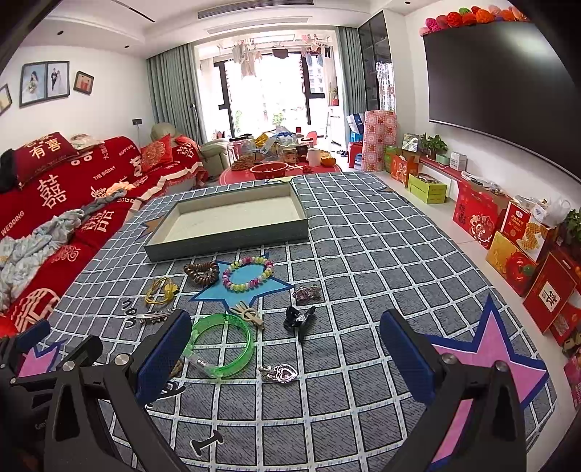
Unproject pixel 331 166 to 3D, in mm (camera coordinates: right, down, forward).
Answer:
(263, -457, 1170)

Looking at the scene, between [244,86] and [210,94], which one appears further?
[244,86]

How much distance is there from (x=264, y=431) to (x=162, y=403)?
0.102 metres

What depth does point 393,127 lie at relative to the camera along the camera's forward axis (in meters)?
2.153

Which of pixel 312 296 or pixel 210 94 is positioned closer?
pixel 312 296

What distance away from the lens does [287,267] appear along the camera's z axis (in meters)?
0.309

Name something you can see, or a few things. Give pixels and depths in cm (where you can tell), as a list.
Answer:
- green bangle (222, 343)
- dark bead bracelet (202, 272)
- shallow grey tray (232, 241): 35.0 cm
- dark TV (490, 80)
- coloured bead bracelet (248, 273)
- black clip (299, 318): 22.3 cm

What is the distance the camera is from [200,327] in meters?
0.226

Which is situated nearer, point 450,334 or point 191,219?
point 450,334

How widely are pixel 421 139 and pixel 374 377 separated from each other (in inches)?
106.93

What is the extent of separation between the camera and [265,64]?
3402 mm

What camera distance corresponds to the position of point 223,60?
3284 millimetres

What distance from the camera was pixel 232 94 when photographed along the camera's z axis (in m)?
3.822

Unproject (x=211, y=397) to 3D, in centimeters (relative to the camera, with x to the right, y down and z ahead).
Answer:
(-6.6, 13.4, 16.1)

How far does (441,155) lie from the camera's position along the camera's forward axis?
5.623 feet

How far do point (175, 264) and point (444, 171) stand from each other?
2143 mm

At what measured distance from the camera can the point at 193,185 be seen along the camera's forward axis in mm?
2231

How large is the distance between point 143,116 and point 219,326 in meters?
3.574
